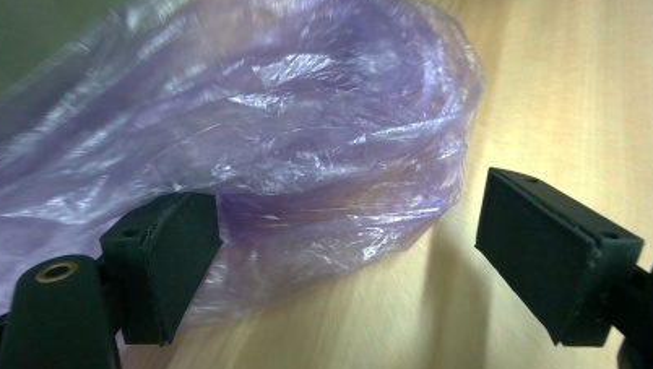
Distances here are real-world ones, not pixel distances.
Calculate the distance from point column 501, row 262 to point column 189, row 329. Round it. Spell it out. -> eight centimetres
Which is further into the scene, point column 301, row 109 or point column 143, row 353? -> point column 301, row 109
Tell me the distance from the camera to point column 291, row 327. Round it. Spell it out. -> ten centimetres
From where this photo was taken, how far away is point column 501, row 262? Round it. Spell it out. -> ten centimetres
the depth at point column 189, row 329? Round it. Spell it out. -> nine centimetres
